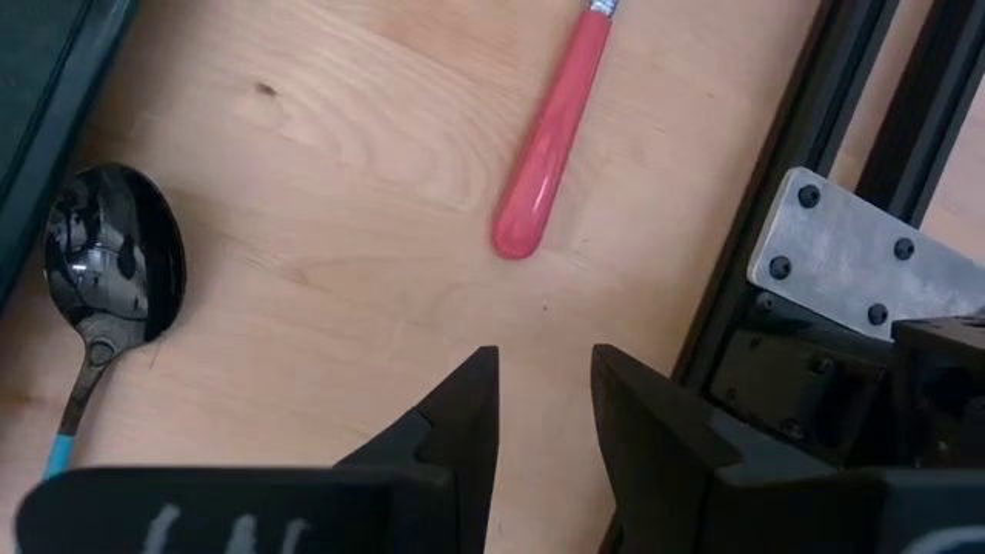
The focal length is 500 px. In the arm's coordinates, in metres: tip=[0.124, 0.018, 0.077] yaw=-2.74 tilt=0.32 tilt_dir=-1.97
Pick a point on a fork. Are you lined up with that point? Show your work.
Fork: pixel (550, 137)
Going straight down, the gripper lands at: (472, 297)
Error right in the picture ≈ 0.027 m
Error up in the picture ≈ 0.059 m
Picture right, in the arm's axes = (cos(yaw), sin(yaw)) = (cos(-2.74), sin(-2.74)) = (-0.920, -0.391)
Picture up, in the arm's axes = (-sin(yaw), cos(yaw)) = (0.391, -0.920)
Move = error right × picture right + error up × picture up = 0.027 × (-0.920, -0.391) + 0.059 × (0.391, -0.920) = (-0.002, -0.065) m
New position = tip + move = (0.124, 0.018) + (-0.002, -0.065) = (0.122, -0.047) m
Length of the move = √((-0.002)² + (-0.065)²) = 0.065 m
Lined up (within 0.02 m)? 0.065 ≥ 0.02, so no
